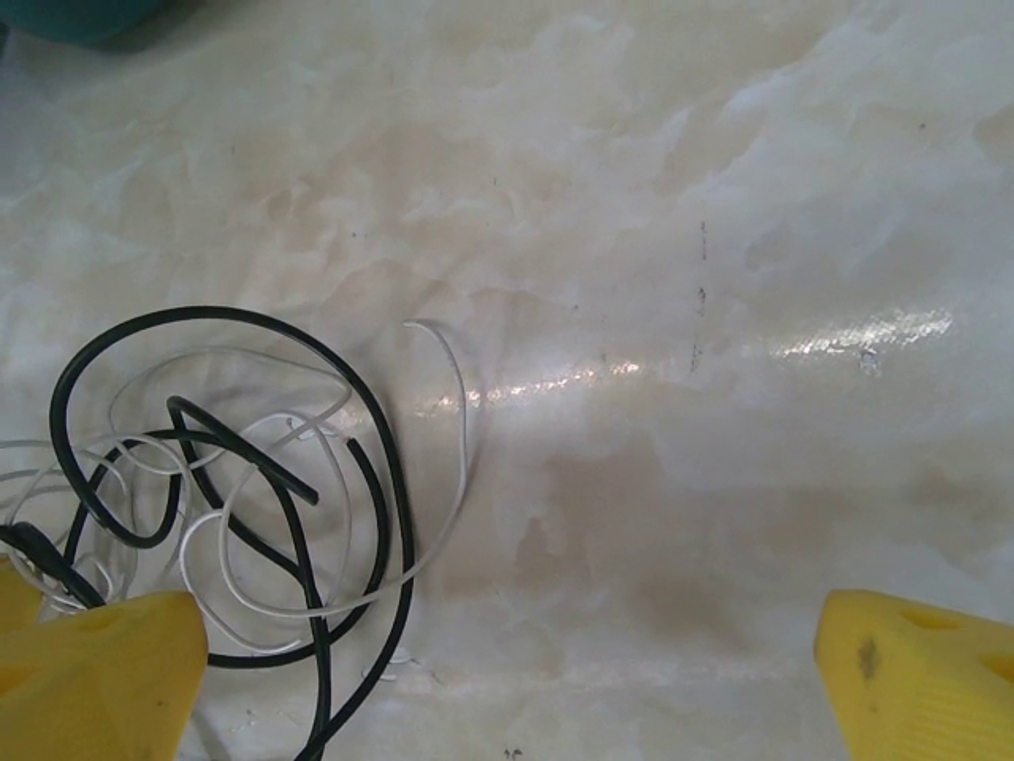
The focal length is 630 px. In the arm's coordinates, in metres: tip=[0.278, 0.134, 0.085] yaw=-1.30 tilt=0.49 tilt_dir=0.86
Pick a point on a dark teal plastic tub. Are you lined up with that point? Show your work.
Dark teal plastic tub: at (83, 22)
Where the gripper would land: (590, 506)
Error right in the image ≈ -0.140 m
Error up in the image ≈ 0.134 m
Image right, in the arm's axes = (cos(yaw), sin(yaw)) = (cos(-1.30), sin(-1.30)) = (0.267, -0.964)
Image up, in the arm's axes = (-sin(yaw), cos(yaw)) = (0.964, 0.267)
Move = error right × image right + error up × image up = -0.140 × (0.267, -0.964) + 0.134 × (0.964, 0.267) = (0.092, 0.171) m
Target = tip + move = (0.278, 0.134) + (0.092, 0.171) = (0.370, 0.305) m
Distance to move = √(0.092² + 0.171²) = 0.194 m
Lined up (within 0.02 m)? 0.194 ≥ 0.02, so no
